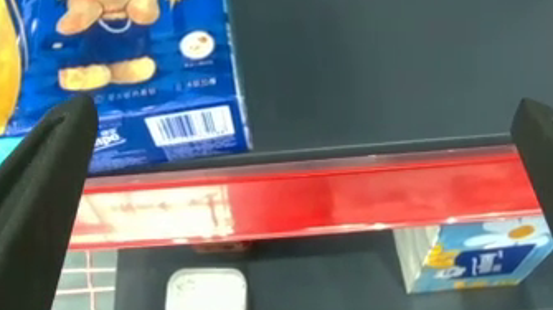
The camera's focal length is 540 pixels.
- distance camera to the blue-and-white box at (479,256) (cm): 57.7
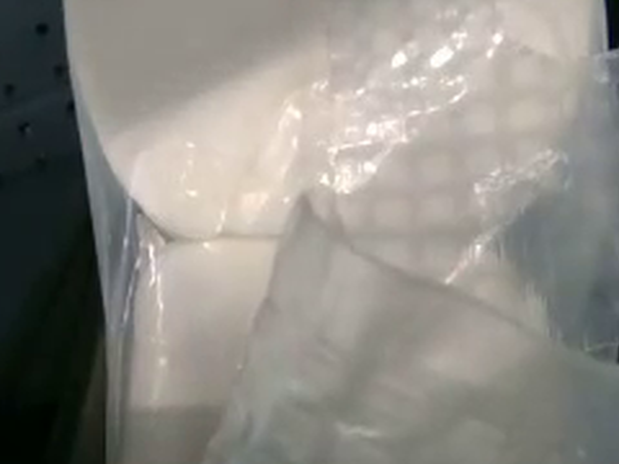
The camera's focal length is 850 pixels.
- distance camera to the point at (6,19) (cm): 35.9
